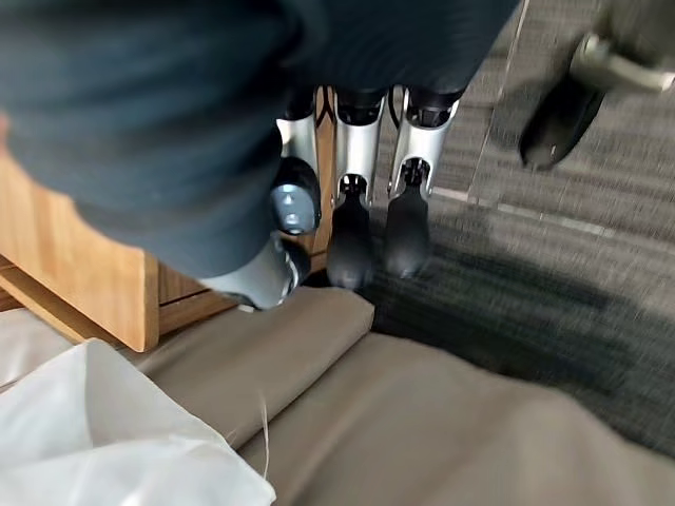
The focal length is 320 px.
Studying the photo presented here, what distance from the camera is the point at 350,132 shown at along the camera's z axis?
0.399 feet

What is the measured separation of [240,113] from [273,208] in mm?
42

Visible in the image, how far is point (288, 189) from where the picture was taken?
88mm

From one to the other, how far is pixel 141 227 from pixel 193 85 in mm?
25

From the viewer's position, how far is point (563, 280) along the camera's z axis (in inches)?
21.99

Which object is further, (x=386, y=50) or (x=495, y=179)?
(x=495, y=179)

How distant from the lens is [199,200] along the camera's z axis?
0.171ft

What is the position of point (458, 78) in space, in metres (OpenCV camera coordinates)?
(0.029, -0.041, 0.070)

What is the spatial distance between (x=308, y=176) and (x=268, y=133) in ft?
0.132

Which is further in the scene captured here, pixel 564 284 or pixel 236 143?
pixel 564 284

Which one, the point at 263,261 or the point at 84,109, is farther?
the point at 263,261

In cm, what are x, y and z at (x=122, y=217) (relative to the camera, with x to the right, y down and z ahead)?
(-3.4, -0.8, 5.2)

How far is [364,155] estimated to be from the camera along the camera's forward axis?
127 mm

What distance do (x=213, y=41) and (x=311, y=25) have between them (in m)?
0.017

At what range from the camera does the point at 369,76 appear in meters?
0.064

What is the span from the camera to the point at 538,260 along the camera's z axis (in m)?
0.572

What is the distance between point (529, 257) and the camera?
57.8cm

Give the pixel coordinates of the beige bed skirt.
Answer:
(422, 422)
